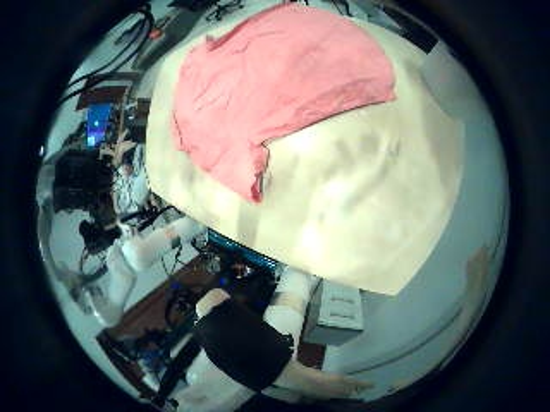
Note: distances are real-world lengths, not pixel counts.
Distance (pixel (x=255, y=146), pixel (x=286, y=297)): 14.1 inches
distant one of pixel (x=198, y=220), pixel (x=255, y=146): pixel (x=198, y=220)
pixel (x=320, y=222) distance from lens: 11.0 inches
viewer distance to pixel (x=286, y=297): 10.6 inches
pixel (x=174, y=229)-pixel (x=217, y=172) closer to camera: pixel (x=217, y=172)
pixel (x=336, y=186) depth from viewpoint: 9.7 inches
